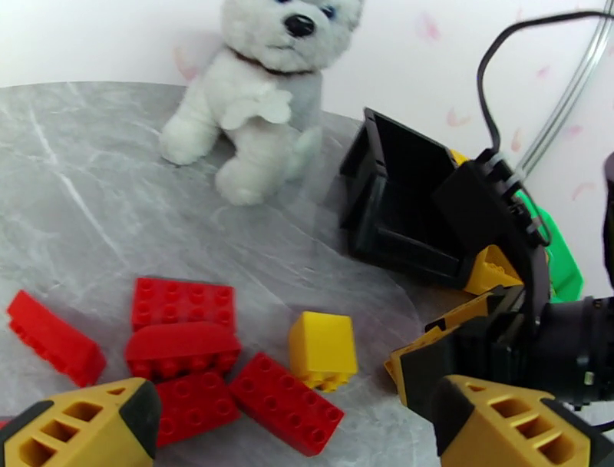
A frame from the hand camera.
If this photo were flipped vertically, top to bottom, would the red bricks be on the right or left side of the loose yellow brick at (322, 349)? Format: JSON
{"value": "left"}

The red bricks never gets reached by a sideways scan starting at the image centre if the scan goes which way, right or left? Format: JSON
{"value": "right"}

